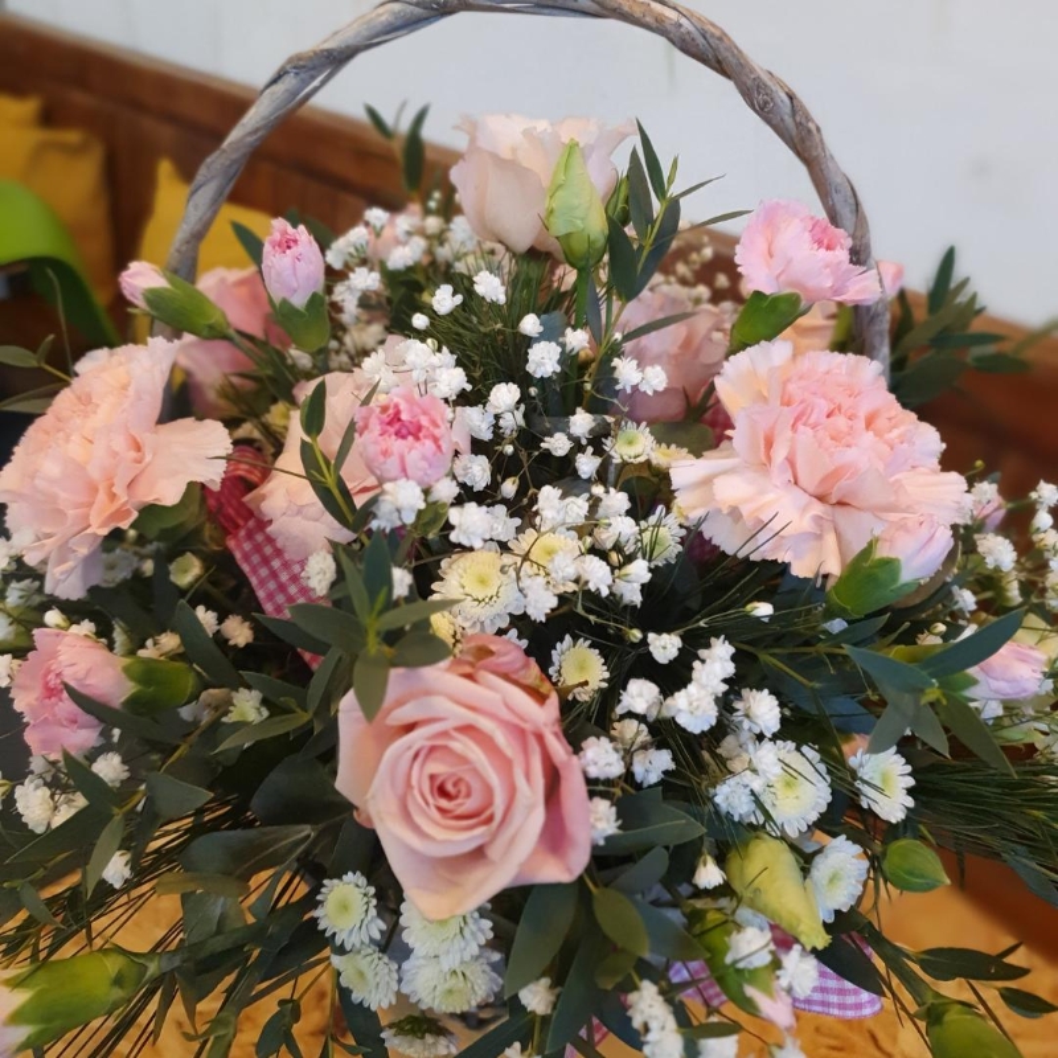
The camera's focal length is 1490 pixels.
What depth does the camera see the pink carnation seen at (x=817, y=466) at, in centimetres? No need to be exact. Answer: Approximately 36 centimetres.
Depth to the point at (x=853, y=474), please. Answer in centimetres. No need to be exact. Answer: Around 36 centimetres.
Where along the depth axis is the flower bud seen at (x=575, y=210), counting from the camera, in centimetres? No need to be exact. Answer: Around 38 centimetres.
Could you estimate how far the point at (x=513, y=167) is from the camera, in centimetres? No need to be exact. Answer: Close to 40 centimetres.
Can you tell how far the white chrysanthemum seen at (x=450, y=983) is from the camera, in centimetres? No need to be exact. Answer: 35 centimetres or so.
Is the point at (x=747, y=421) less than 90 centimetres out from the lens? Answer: Yes
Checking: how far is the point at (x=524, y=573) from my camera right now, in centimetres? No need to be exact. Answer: It's 36 centimetres away.
